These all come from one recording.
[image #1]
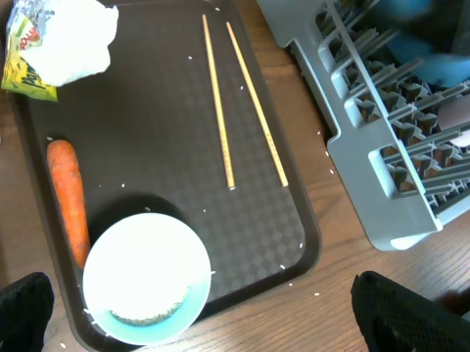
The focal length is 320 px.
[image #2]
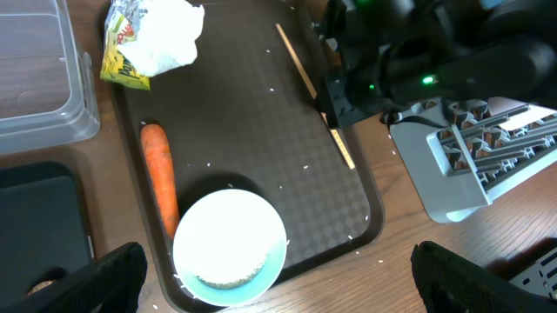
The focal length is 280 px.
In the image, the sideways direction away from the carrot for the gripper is right.
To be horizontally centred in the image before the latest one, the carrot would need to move right.
